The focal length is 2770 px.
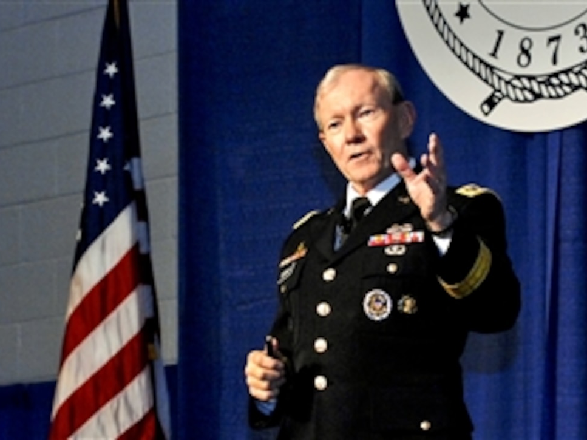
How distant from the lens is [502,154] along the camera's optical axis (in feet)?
19.5

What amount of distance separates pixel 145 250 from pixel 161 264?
63cm

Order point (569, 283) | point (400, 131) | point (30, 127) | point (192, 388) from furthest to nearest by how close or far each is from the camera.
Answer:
point (30, 127) → point (192, 388) → point (569, 283) → point (400, 131)

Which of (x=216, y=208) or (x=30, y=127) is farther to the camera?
(x=30, y=127)

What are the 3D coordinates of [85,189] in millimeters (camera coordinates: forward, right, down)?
(6949, -523, -76)

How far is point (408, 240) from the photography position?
451 cm

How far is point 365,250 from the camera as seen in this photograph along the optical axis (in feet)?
14.9

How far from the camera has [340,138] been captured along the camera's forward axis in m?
4.69

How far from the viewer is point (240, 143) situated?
680 cm

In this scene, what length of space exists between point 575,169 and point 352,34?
1.04m

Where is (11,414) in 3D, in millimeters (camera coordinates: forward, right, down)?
(7636, -777, 536)

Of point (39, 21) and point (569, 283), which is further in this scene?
point (39, 21)

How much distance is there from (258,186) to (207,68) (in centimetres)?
38

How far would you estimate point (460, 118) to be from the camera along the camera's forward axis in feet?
20.0

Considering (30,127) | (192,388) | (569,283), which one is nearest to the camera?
(569,283)

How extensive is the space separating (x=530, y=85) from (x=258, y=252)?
1088 millimetres

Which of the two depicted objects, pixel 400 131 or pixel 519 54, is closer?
pixel 400 131

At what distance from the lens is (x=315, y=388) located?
14.7 feet

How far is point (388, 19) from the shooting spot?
20.7 ft

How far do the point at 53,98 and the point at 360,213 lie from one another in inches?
142

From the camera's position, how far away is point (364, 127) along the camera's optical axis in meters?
4.69

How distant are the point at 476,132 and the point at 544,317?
0.53 meters

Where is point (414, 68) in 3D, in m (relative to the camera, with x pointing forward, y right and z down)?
(6.25, 0.27, -0.34)
